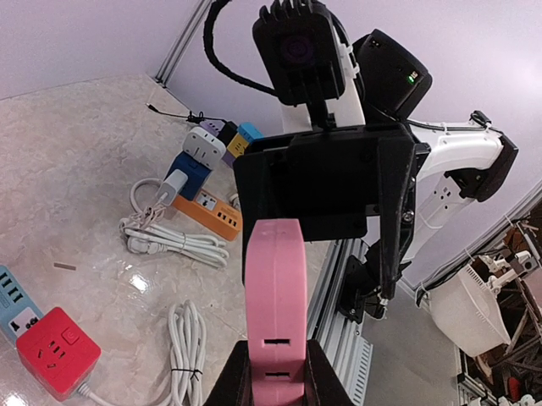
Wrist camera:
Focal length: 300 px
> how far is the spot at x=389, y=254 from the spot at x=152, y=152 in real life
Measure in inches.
The spot at x=152, y=152 and the spot at x=389, y=254 sit about 21.5 in from each other.
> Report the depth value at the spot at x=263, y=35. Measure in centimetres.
The distance between the lens and the spot at x=263, y=35 is 12.0 cm.
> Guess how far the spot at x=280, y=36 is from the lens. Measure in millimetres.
Seen from the camera, the spot at x=280, y=36 lies at a depth of 120 mm.
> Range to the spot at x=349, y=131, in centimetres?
The depth of the spot at x=349, y=131 is 16.6 cm.
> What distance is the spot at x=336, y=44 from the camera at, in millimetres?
From where the picture was taken, the spot at x=336, y=44 is about 127 mm away.
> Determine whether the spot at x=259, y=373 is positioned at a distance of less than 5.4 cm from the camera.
no
